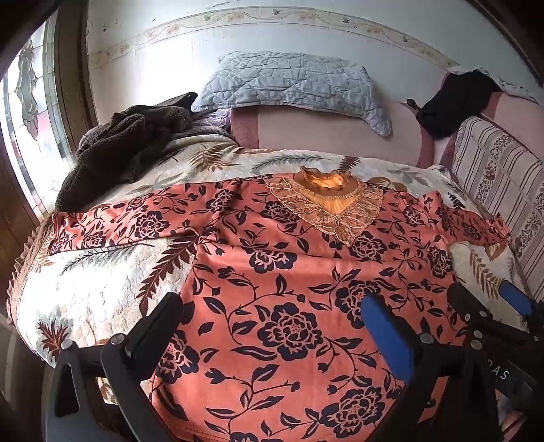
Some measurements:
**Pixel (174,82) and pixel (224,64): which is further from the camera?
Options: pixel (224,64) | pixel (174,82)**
pixel (174,82)

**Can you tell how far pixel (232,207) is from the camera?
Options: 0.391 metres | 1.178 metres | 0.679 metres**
0.391 metres

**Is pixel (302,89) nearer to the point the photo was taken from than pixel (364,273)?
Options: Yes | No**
No

